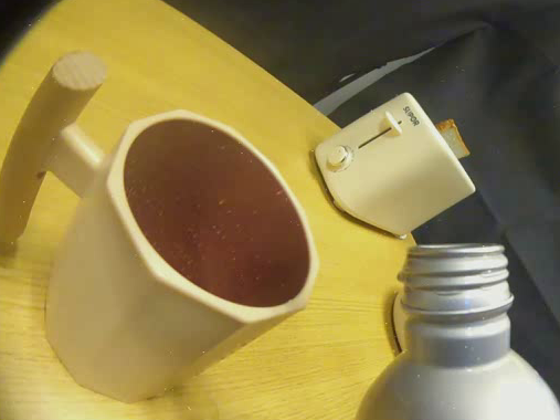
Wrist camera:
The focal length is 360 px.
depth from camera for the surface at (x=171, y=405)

14 cm

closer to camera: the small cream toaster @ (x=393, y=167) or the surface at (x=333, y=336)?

The surface at (x=333, y=336)

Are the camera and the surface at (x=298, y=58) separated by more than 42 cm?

Yes

